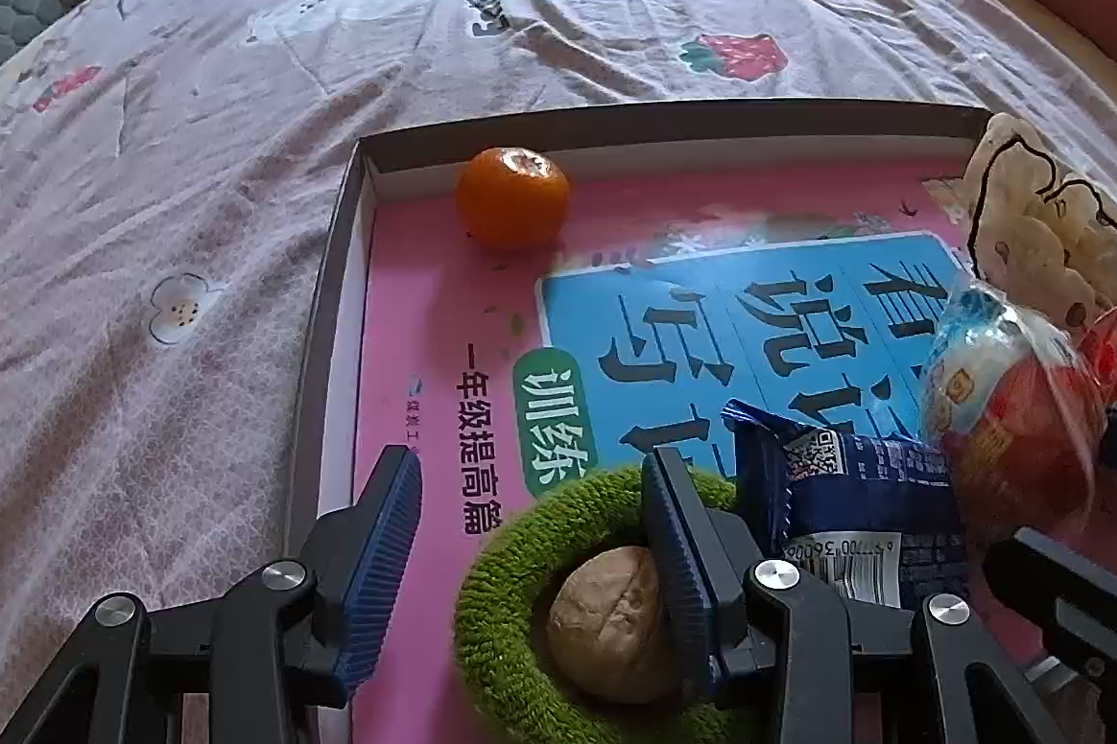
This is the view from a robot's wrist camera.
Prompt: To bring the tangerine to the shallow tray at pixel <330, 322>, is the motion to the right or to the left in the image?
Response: Left

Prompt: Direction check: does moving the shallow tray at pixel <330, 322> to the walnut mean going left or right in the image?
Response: Right

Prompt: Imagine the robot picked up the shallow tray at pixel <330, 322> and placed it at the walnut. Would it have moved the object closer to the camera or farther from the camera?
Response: Closer

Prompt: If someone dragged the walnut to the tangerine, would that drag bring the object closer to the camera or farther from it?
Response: Farther

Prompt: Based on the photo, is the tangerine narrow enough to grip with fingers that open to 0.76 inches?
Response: No

